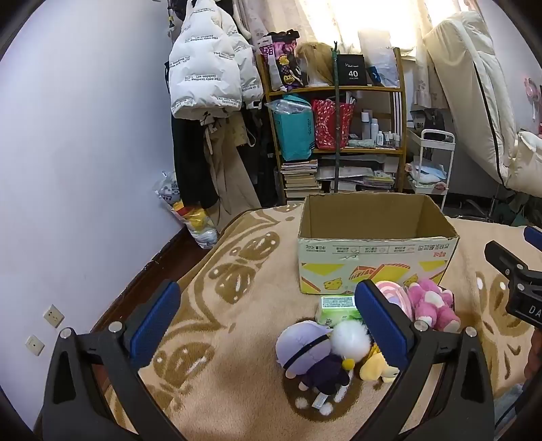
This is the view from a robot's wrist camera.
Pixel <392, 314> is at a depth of 2.7 in.
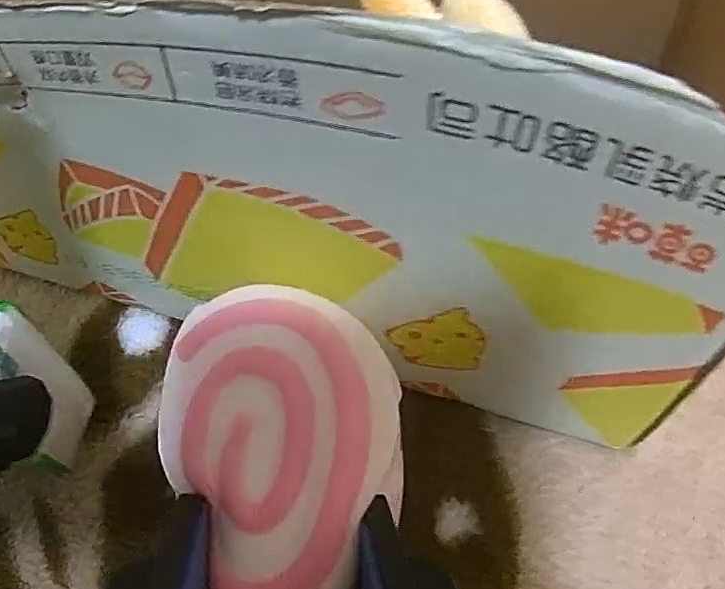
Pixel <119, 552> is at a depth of 5.9 in.
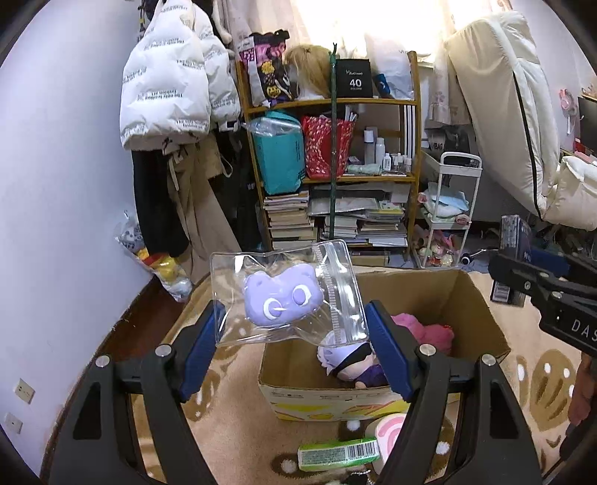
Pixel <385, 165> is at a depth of 35.7 in.
